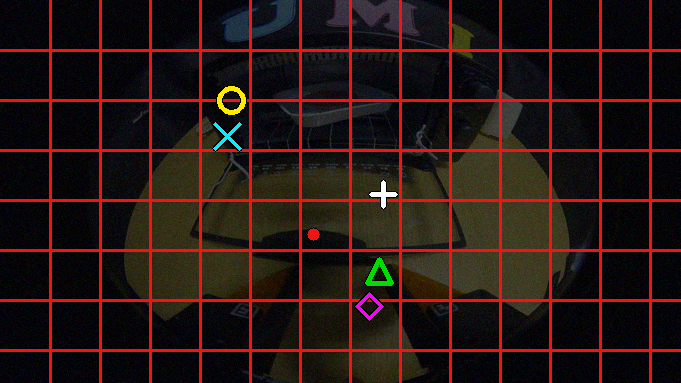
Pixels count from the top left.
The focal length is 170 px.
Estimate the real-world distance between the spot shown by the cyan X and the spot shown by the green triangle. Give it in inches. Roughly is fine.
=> 11 inches
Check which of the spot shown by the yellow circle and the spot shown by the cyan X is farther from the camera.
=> the spot shown by the cyan X
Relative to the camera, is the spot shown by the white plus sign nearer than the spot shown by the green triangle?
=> no
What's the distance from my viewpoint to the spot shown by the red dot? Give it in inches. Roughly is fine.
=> 7 inches
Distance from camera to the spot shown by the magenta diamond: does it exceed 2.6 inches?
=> yes
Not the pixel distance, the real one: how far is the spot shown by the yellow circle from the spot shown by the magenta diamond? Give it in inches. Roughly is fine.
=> 13 inches
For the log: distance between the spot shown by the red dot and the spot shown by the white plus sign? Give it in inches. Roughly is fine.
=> 4 inches
